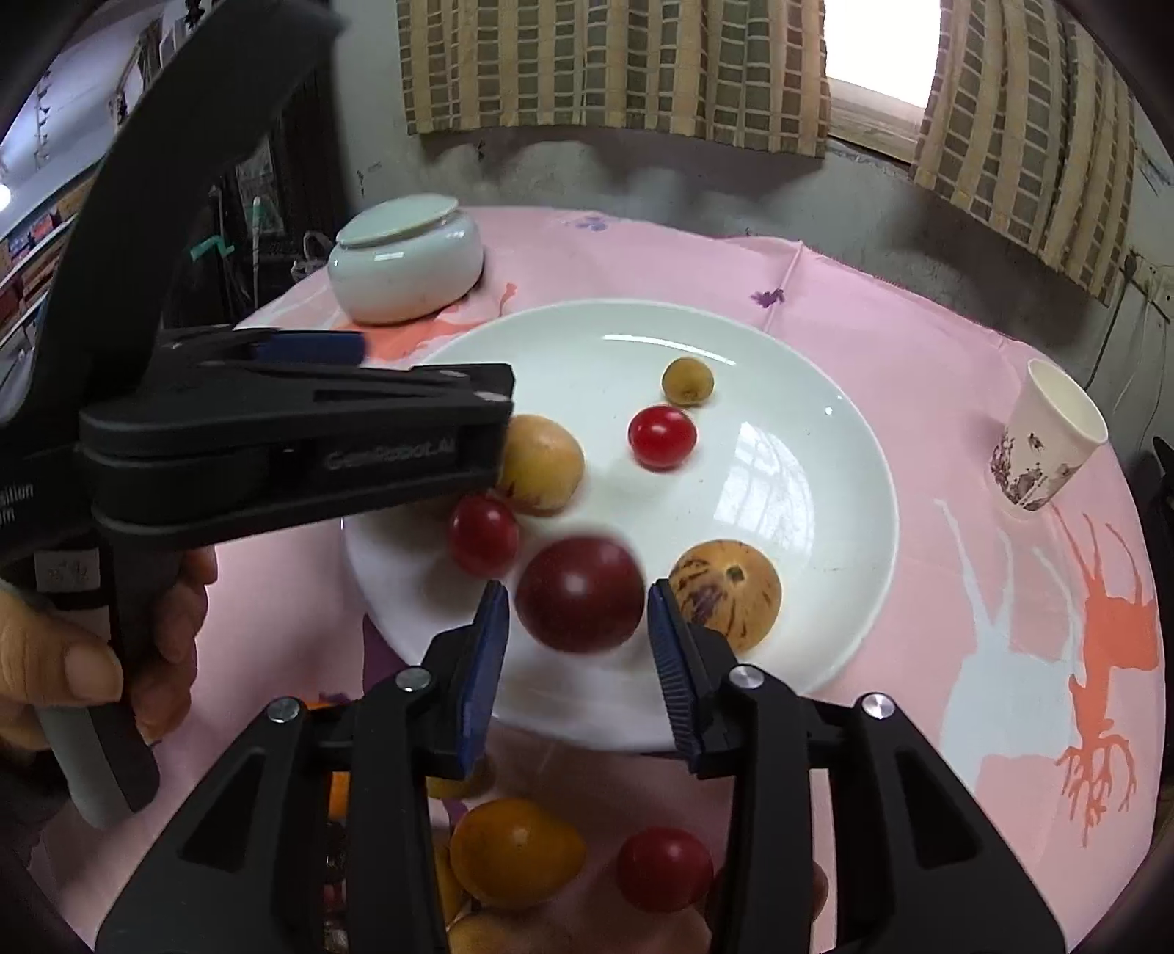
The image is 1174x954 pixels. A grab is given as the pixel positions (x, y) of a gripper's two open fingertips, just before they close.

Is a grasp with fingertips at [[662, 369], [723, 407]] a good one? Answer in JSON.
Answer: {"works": true}

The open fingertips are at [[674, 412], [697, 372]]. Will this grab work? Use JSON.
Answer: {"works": true}

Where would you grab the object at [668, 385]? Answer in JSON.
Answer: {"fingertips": [[628, 375], [745, 408]]}

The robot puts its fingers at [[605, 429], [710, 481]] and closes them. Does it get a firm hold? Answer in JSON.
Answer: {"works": true}

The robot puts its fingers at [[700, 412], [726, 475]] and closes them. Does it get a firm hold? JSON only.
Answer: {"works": false, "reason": "misses"}

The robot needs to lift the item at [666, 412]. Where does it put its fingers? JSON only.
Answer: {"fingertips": [[598, 451], [721, 443]]}

